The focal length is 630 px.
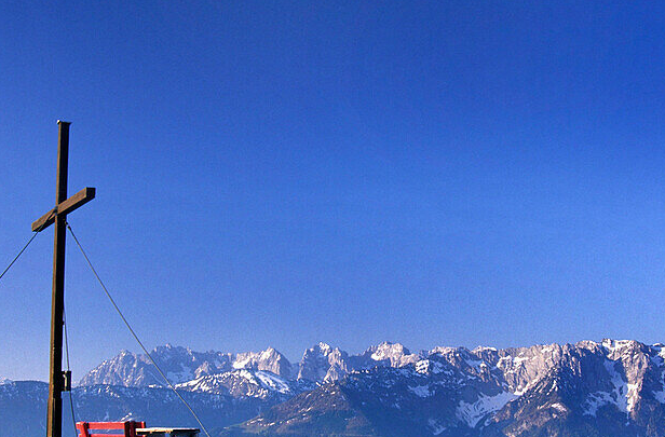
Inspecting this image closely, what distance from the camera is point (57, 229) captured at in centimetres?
3513

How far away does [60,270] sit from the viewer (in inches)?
1381

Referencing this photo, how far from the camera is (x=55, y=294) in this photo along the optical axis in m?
34.8

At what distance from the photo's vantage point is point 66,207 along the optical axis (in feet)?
114

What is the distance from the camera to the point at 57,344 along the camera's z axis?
34.5 m
